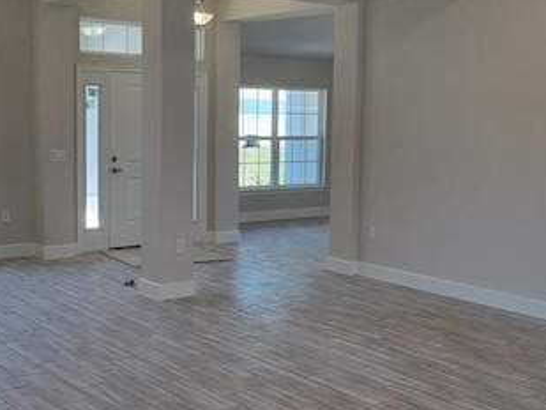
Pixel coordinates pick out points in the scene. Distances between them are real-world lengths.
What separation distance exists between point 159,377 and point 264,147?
24.6 feet

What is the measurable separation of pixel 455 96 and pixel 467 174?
0.65 meters

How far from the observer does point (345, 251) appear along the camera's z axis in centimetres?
753

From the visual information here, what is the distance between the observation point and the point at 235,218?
31.0 ft

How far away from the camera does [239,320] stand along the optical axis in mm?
5705

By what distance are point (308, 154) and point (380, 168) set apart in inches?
200

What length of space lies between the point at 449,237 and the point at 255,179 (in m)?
5.36

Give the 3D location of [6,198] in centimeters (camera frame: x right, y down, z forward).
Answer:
(-272, -6, 802)

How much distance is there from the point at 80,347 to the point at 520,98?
3693mm

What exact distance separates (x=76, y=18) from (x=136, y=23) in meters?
0.77

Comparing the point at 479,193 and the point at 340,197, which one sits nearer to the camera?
the point at 479,193

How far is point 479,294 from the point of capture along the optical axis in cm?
637

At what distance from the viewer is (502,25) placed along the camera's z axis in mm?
6091

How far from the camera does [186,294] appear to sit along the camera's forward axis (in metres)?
6.39

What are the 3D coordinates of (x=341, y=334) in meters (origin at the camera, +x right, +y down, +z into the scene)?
(0.47, 0.89, 5.37)

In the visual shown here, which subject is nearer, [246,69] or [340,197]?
[340,197]

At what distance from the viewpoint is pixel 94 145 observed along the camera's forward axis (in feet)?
27.3

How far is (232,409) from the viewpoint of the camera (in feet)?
13.0

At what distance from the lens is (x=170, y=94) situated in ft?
20.0

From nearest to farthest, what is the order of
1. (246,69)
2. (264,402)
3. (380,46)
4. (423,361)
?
(264,402) < (423,361) < (380,46) < (246,69)

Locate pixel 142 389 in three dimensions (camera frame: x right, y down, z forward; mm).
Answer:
(-709, 1001, 4243)

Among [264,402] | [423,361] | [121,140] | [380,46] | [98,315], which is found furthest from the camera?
[121,140]

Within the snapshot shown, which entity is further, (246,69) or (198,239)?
(246,69)
